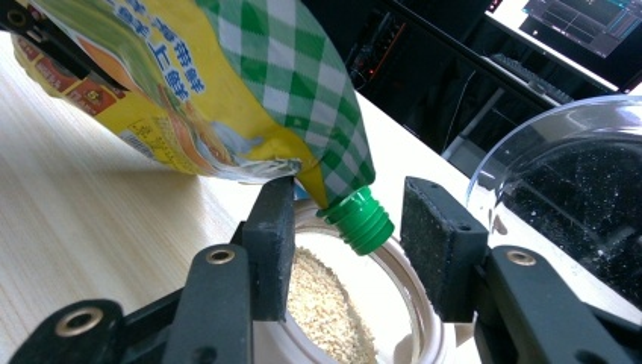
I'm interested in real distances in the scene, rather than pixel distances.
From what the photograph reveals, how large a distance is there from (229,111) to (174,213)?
13.7 centimetres

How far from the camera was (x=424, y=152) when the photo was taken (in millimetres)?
520

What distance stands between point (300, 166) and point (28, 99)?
9.35 inches

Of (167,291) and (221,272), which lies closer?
(221,272)

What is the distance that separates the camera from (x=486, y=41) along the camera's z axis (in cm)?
164.9

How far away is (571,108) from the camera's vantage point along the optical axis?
11.8cm

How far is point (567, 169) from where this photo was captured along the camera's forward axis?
0.407ft

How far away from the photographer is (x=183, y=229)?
211 millimetres

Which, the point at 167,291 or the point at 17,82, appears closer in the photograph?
the point at 167,291

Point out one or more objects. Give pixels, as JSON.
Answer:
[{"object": "white round container", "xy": [405, 267]}, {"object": "clear round lid", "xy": [560, 190]}]

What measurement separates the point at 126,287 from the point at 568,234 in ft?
0.666

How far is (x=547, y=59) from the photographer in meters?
1.453

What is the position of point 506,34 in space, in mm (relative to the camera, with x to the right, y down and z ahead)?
(893, -711, 1558)

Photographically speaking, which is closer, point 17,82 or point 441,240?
point 441,240

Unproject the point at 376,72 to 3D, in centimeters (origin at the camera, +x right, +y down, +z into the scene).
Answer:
(35.3, -69.2, 204.8)

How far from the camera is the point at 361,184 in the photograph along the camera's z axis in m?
0.101

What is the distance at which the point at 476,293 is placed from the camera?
76 mm

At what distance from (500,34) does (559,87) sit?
37.8 cm
